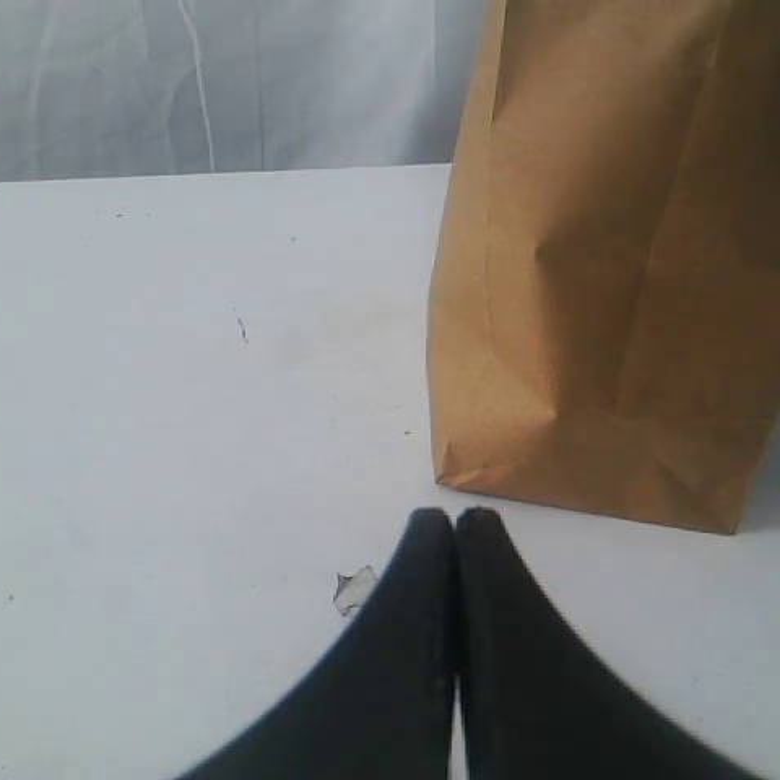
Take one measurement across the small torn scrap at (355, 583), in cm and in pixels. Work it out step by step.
Real size ≈ 2.1 cm
Edge pixels: (335, 603), (371, 568)
Apparent size = √((371 - 335)² + (603 - 568)²) = 50 px
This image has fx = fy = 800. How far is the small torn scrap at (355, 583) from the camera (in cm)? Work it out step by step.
Distance = focal length · real size / apparent size = 800 · 2.1 / 50 = 33.6 cm
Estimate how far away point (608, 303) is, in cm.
29.8
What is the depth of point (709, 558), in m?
0.351
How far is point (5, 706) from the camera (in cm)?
26.6
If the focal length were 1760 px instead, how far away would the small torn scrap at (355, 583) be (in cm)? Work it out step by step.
Distance = focal length · real size / apparent size = 1760 · 2.1 / 50 = 73.9 cm
